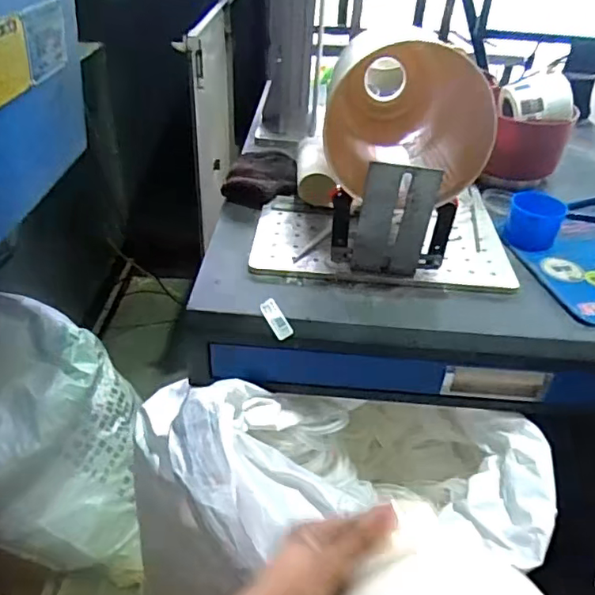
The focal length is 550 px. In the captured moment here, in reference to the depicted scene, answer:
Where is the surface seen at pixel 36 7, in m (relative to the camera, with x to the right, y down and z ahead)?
(-0.286, -0.317, 0.598)

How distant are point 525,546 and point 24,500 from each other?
754mm

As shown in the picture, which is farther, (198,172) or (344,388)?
(198,172)

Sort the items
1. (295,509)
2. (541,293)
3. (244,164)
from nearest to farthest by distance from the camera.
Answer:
1. (295,509)
2. (541,293)
3. (244,164)

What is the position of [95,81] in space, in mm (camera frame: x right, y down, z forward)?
(-525, -559, 1419)

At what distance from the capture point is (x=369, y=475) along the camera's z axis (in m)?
0.68

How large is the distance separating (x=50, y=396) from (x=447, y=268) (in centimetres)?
60.4

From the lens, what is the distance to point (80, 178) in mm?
1287

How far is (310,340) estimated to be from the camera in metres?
0.54

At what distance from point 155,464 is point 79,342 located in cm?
43.1

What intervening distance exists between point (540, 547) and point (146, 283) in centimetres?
146.8

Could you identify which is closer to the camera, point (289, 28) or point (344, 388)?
point (344, 388)

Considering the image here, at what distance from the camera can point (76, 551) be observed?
917 mm

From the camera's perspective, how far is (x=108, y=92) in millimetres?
1452

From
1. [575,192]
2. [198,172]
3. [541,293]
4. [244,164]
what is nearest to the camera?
[541,293]

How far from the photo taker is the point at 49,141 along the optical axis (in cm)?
66.9

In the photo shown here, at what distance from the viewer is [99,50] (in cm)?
138.3

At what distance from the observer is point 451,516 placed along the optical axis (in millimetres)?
549

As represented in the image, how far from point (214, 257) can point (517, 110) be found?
437 mm

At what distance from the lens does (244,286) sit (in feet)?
1.89

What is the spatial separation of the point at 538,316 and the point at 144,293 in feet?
4.63

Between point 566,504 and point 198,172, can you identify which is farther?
point 198,172

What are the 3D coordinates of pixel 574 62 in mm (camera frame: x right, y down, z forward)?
(476, -405, 941)
